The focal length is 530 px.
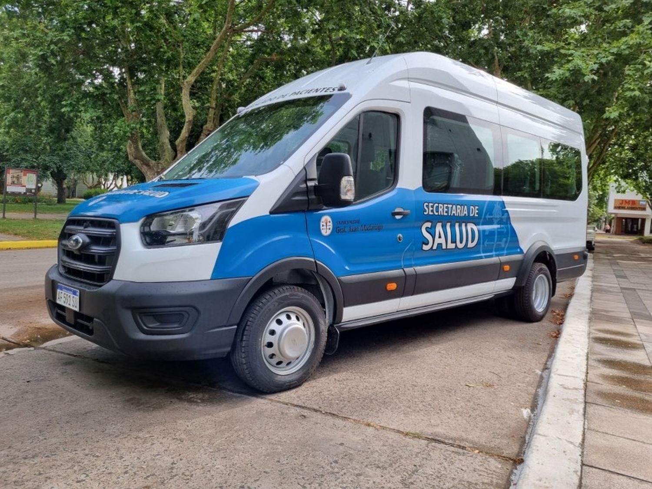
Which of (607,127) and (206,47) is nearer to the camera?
(206,47)

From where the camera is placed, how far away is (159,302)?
3238mm

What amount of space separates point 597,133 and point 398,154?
72.1 ft

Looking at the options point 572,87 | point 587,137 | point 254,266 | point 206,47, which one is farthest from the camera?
point 587,137

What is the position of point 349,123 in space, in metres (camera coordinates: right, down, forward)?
(0.19, -0.95, 4.18)

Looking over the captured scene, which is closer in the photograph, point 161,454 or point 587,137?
point 161,454

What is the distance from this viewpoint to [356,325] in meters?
4.34

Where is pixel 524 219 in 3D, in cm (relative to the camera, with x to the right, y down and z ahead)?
(236, -30, 634)

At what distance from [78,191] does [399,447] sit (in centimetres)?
8031

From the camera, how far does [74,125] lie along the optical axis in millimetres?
22453

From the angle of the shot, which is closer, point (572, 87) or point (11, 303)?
point (11, 303)

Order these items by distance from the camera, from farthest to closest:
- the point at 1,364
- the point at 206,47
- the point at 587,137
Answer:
the point at 587,137 → the point at 206,47 → the point at 1,364

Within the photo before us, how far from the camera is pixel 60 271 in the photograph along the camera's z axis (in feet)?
13.1

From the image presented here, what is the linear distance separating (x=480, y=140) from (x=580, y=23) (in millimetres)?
11744

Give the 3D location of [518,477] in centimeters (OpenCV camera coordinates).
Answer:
(98, 119, 271)

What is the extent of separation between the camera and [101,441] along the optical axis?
2.96 meters

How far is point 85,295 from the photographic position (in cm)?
349

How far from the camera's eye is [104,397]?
362 centimetres

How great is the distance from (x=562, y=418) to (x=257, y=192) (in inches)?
97.2

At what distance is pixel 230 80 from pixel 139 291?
1639cm

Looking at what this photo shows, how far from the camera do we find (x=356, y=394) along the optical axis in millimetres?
3842

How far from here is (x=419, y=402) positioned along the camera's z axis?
373 centimetres

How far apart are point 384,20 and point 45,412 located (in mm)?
13389
